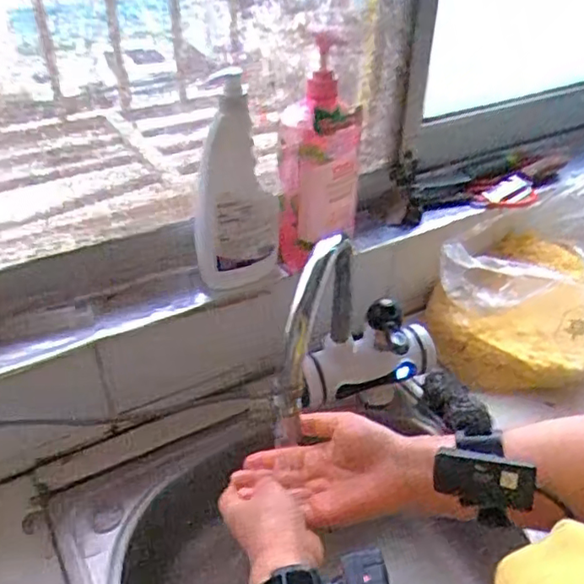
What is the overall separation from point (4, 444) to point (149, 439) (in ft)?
0.50

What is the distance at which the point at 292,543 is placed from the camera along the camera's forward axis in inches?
17.36

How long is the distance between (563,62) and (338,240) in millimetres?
678

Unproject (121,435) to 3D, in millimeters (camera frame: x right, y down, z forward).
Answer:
(-197, 166, 691)

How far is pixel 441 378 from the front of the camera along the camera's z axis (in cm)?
75.7

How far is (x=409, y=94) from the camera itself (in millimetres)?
757

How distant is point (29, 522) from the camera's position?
2.024 feet

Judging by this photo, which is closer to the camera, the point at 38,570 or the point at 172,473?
the point at 38,570

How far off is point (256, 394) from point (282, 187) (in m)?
0.26

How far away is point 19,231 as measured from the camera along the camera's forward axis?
805 mm

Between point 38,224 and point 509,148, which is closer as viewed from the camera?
point 38,224

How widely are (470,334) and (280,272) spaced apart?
0.26m

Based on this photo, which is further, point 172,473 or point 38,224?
point 38,224

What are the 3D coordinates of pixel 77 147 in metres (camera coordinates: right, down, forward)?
(-0.314, -0.211, 0.872)

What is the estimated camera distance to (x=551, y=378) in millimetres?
768

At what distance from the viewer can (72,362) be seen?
0.62 metres

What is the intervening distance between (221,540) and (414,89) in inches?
23.86

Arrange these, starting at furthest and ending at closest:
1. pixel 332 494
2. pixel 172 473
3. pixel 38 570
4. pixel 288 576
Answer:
pixel 172 473 → pixel 38 570 → pixel 332 494 → pixel 288 576

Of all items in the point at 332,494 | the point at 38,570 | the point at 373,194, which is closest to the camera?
the point at 332,494

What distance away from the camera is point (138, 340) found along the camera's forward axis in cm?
64.7

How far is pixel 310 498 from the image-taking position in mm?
522

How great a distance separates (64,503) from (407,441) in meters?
0.38

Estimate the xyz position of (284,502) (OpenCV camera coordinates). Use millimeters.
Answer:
(-6, 169, 478)
